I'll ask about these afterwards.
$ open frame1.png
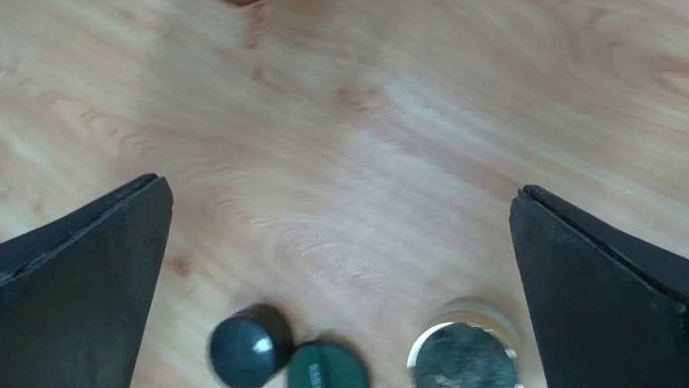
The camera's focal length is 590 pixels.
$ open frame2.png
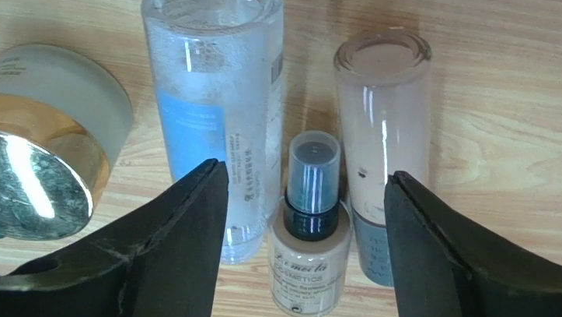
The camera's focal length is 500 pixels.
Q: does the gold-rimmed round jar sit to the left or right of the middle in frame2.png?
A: left
